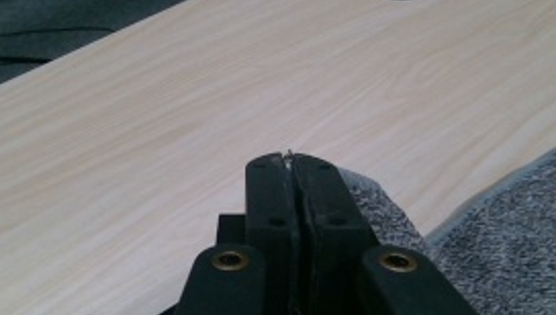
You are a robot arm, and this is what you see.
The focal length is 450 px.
Which is more close to camera, the spot at (518,166) or the spot at (215,64)? Answer: spot at (518,166)
Tell me the distance between the camera and the spot at (248,27). (in millimeters) A rough figure will do. Digits only. Answer: 333
If I'm looking through this camera, how far away is the spot at (21,39)? (in millimeters) A rough figure will do. Digits only. Answer: 1308
How far into the scene is the spot at (319,307), counting from the camera? (in millimeters) A rough figure will do. Digits only. Answer: 81
Report the depth value at the spot at (454,168). (in millimeters) A rough figure will do. Digits only. Answer: 258
Range to the spot at (311,111)? (in millimeters) A rough figure will do. Digits only. Answer: 284
